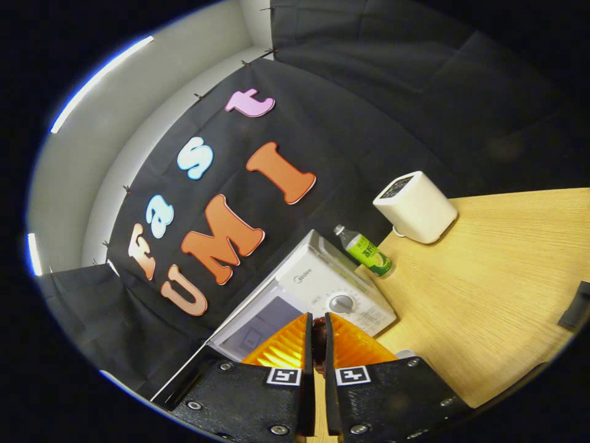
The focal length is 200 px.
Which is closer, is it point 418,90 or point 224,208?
point 418,90

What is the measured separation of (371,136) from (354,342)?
33.83 inches

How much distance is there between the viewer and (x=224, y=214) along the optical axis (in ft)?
2.738

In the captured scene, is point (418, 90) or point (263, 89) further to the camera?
point (263, 89)

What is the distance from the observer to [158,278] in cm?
94.6

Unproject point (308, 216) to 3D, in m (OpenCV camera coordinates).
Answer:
(0.053, -0.021, 0.799)

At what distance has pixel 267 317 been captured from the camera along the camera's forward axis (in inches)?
23.67

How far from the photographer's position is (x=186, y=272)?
899 millimetres

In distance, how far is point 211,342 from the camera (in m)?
0.383

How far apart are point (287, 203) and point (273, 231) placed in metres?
0.145

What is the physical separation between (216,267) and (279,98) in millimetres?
971

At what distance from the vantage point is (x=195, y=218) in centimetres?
86.0

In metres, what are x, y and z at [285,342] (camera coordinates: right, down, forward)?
(-0.007, 0.077, 0.093)

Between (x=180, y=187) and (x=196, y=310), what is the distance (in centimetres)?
76.3

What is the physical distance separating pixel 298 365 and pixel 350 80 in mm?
1057

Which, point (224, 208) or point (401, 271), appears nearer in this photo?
point (401, 271)

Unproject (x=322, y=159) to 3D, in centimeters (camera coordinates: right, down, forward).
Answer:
(11.1, -29.2, 78.1)

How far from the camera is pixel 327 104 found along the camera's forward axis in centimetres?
75.8

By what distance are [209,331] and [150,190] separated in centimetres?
99.7

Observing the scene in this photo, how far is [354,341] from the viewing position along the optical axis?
90 millimetres

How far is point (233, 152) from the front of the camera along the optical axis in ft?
2.733

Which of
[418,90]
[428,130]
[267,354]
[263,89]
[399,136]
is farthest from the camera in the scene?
[263,89]

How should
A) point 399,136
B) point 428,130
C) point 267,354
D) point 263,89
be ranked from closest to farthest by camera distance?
point 267,354 < point 428,130 < point 399,136 < point 263,89
